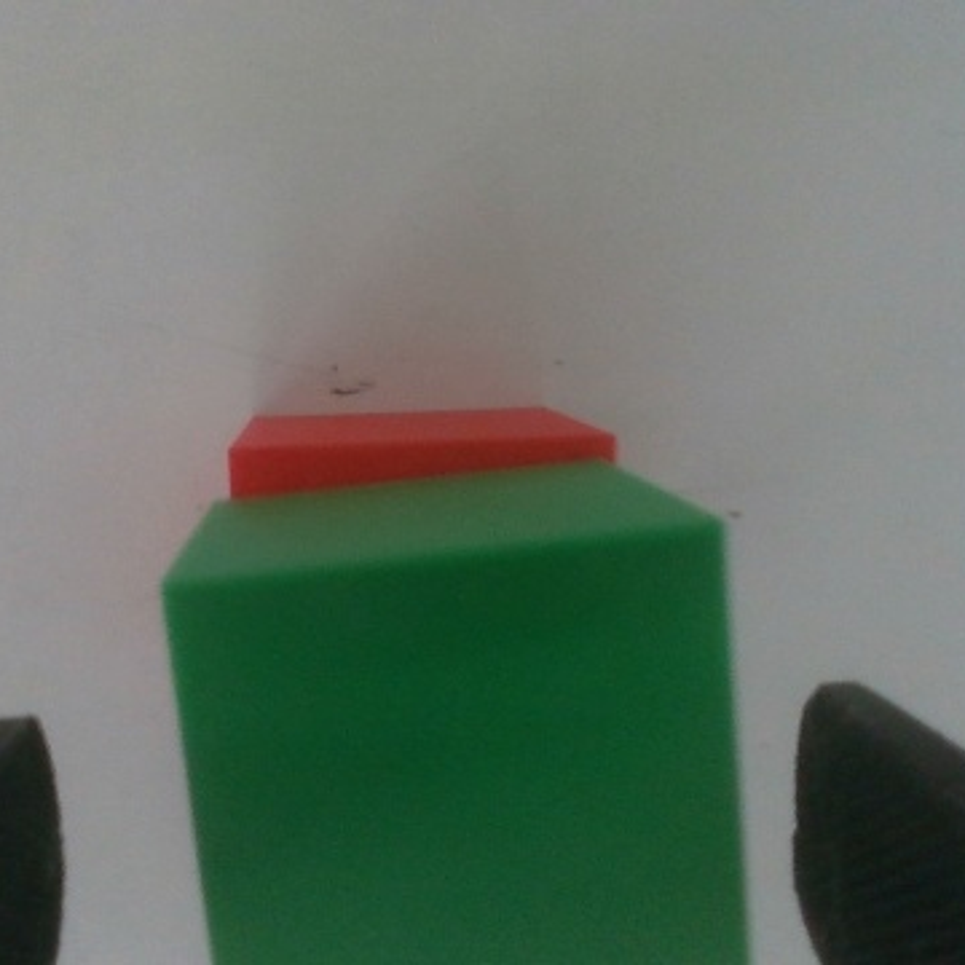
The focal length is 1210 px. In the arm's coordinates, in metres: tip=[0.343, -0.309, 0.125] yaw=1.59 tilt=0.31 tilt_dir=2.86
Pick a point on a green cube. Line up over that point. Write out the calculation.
Green cube: pixel (451, 639)
Spot straight below the gripper: (451, 774)
Offset right in the picture ≈ 0.000 m
Offset up in the picture ≈ 0.014 m
Picture right, in the arm's axes = (cos(yaw), sin(yaw)) = (cos(1.59), sin(1.59)) = (-0.019, 1.000)
Picture up, in the arm's axes = (-sin(yaw), cos(yaw)) = (-1.000, -0.019)
Move = offset right × picture right + offset up × picture up = 0.000 × (-0.019, 1.000) + 0.014 × (-1.000, -0.019) = (-0.014, 0.000) m
Goal = tip + move = (0.343, -0.309) + (-0.014, 0.000) = (0.329, -0.309) m
Length of the move = √((-0.014)² + 0.000²) = 0.014 m
Already lined up (within 0.02 m)? 0.014 < 0.02, so yes
